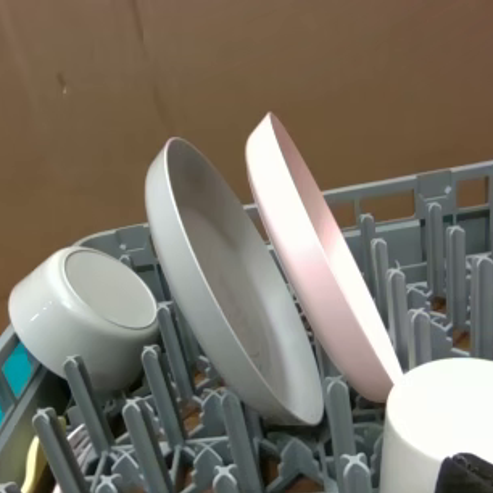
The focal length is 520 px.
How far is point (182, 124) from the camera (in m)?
0.570
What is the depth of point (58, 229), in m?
0.653
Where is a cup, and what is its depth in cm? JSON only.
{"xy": [469, 408], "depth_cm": 18.6}
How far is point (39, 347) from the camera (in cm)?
35.6
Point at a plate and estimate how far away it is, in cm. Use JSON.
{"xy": [300, 224], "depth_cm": 23.6}
